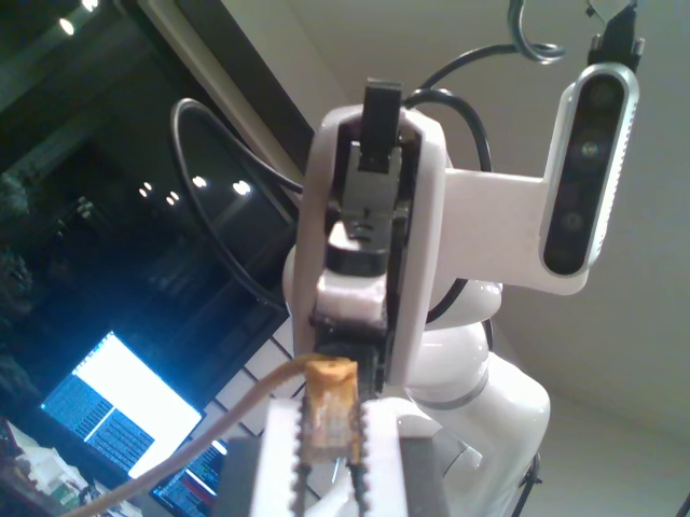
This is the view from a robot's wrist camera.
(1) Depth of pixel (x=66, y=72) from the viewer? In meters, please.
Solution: Maybe 2.8 meters.
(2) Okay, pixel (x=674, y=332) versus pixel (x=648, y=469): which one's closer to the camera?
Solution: Pixel (x=674, y=332), it seems.
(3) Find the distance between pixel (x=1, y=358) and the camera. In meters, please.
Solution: 2.4 meters.
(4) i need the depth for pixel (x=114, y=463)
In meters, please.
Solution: Somewhere near 1.9 meters.
